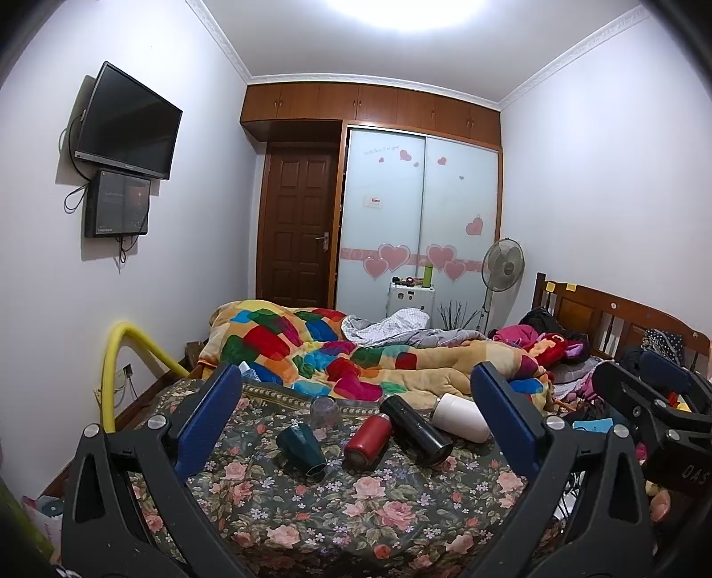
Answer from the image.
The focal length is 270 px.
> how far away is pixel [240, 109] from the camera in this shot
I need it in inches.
about 80 inches
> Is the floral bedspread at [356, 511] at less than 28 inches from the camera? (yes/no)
yes
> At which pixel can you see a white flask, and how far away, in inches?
[460, 418], 19 inches
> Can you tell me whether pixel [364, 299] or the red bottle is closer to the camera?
the red bottle
